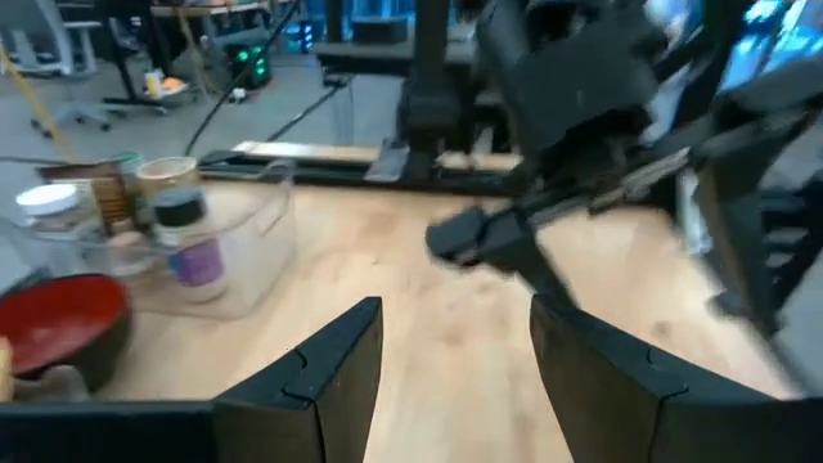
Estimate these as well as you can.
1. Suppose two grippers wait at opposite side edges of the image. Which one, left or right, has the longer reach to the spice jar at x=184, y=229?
right
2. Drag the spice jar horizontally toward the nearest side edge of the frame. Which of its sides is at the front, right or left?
left
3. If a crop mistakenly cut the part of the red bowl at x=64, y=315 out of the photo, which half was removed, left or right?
left
